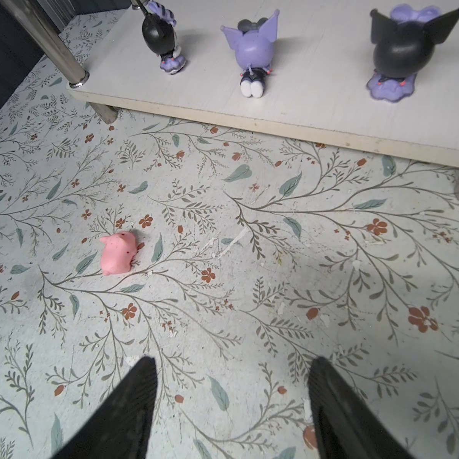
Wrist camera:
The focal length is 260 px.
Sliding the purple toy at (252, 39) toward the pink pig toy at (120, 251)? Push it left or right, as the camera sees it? left
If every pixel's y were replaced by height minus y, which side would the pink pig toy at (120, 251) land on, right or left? left
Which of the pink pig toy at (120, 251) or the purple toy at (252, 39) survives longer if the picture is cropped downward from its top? the pink pig toy
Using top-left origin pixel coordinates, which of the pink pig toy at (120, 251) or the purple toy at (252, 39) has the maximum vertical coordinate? the pink pig toy
